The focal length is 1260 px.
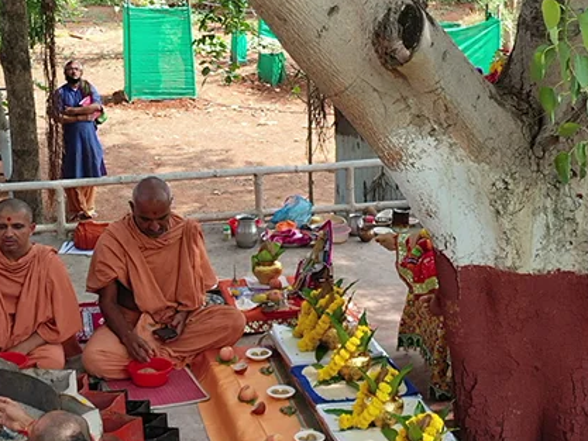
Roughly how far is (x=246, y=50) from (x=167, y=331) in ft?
50.2

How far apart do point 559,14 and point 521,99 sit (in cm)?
122

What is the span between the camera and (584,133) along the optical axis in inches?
226

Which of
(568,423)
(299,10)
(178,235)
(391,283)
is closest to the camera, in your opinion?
(299,10)

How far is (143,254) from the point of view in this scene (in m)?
7.92

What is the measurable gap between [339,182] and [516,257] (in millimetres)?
5238

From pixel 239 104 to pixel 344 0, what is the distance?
50.2 ft

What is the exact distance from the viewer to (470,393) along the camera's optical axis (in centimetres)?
667

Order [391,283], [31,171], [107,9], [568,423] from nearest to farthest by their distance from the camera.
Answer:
[568,423] < [391,283] < [31,171] < [107,9]

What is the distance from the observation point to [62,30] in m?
26.3

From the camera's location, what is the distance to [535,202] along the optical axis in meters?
6.08

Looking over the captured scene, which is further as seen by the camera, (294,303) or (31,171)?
(31,171)

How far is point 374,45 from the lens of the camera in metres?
5.53

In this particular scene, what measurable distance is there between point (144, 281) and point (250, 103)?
13.1 metres

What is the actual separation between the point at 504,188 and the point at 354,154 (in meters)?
5.12

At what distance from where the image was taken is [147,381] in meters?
7.59

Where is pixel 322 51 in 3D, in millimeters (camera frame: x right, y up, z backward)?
(121, 732, -5546)

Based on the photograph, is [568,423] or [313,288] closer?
[568,423]

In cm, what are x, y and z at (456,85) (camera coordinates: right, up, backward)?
(73, 61, -577)

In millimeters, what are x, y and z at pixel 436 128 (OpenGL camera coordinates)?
(651, 417, -5832)

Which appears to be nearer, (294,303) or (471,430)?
(471,430)

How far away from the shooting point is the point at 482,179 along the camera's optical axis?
19.7 ft

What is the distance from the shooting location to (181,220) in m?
8.07
